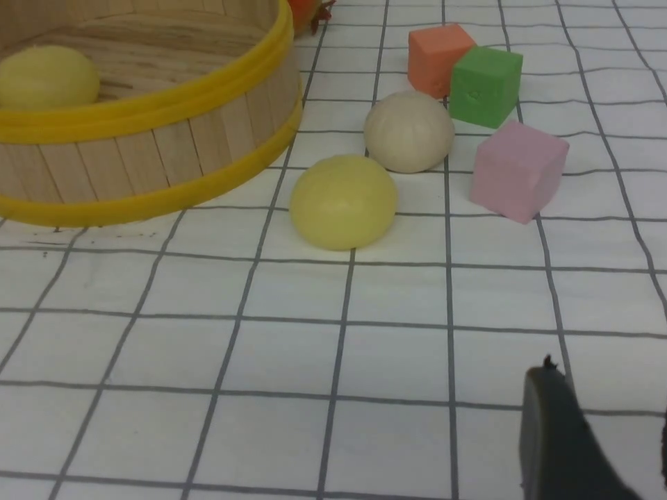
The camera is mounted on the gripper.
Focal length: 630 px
Compared with the spot at (397, 299), is the spot at (278, 63) farther from the camera?
Answer:
Yes.
distance from camera to the yellow bun at pixel (342, 201)? Roughly is fine. Not visible? Then just say "can't see it".
Answer:
13in.
